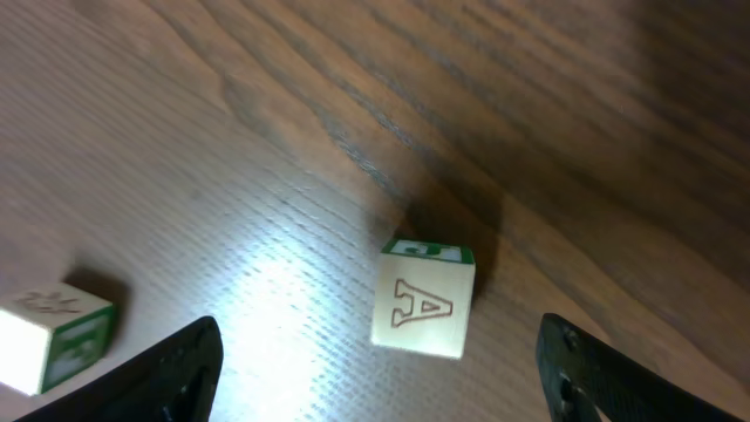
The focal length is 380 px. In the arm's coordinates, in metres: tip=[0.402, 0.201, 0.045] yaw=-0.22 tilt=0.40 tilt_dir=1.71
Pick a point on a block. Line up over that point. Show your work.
Block: pixel (425, 270)
Going straight down, the gripper lands at: (383, 314)
Offset right in the image ≈ 0.013 m
Offset up in the image ≈ 0.015 m
Image right, in the arm's axes = (cos(yaw), sin(yaw)) = (cos(-0.22), sin(-0.22)) = (0.976, -0.218)
Image up, in the arm's axes = (-sin(yaw), cos(yaw)) = (0.218, 0.976)
Move = offset right × image right + offset up × image up = 0.013 × (0.976, -0.218) + 0.015 × (0.218, 0.976) = (0.016, 0.012) m
Target = tip + move = (0.402, 0.201) + (0.016, 0.012) = (0.418, 0.213) m
Length of the move = √(0.016² + 0.012²) = 0.02000 m
Already lined up (within 0.02 m)? 0.02000 ≥ 0.02, so no
